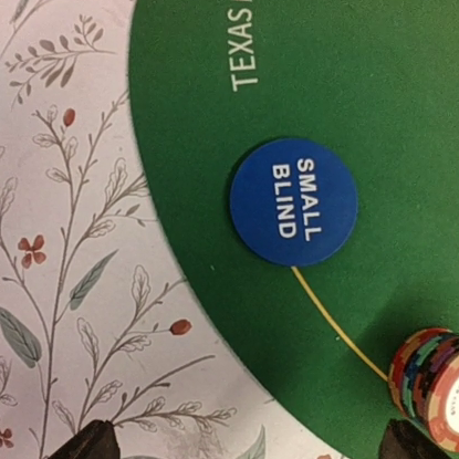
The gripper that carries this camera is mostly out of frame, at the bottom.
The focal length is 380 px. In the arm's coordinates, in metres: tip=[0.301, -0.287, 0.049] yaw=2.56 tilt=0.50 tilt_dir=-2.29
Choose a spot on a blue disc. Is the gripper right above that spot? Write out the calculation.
Blue disc: at (292, 191)
Where the gripper would land: (241, 393)
Offset right in the picture ≈ 0.019 m
Offset up in the picture ≈ 0.076 m
Picture right, in the arm's axes = (cos(yaw), sin(yaw)) = (cos(2.56), sin(2.56)) = (-0.836, 0.549)
Picture up, in the arm's axes = (-sin(yaw), cos(yaw)) = (-0.549, -0.836)
Move = offset right · picture right + offset up · picture up = 0.019 · (-0.836, 0.549) + 0.076 · (-0.549, -0.836) = (-0.058, -0.053) m
Goal = tip + move = (0.301, -0.287) + (-0.058, -0.053) = (0.243, -0.340) m
Length of the move = √((-0.058)² + (-0.053)²) = 0.079 m
Lined up (within 0.02 m)? 0.079 ≥ 0.02, so no
